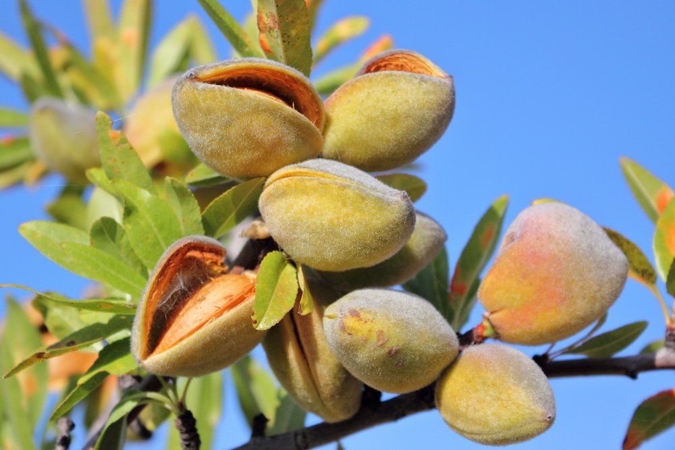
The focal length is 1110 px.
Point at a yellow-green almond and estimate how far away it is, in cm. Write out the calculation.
Location: (335, 214)
Opposite edges: (260, 198), (411, 232)
Apparent size = sqrt((411 - 260)^2 + (232 - 198)^2) = 155 px
Physical size ≈ 3.7 cm
Depth = focal length * physical size / apparent size = 1110 * 3.7 / 155 = 26.5 cm
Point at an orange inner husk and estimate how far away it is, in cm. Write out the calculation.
Location: (206, 307)
Opposite edges: (153, 350), (248, 277)
Apparent size = sqrt((248 - 153)^2 + (350 - 277)^2) = 120 px
Physical size ≈ 2.9 cm
Depth = focal length * physical size / apparent size = 1110 * 2.9 / 120 = 26.8 cm
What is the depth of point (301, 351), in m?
0.287
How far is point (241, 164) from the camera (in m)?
0.281
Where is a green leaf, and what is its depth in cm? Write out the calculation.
Location: (475, 257)
Opposite edges: (451, 324), (505, 195)
Apparent size = sqrt((505 - 451)^2 + (324 - 195)^2) = 140 px
Physical size ≈ 4.3 cm
Depth = focal length * physical size / apparent size = 1110 * 4.3 / 140 = 34.1 cm
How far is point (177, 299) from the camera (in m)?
0.279
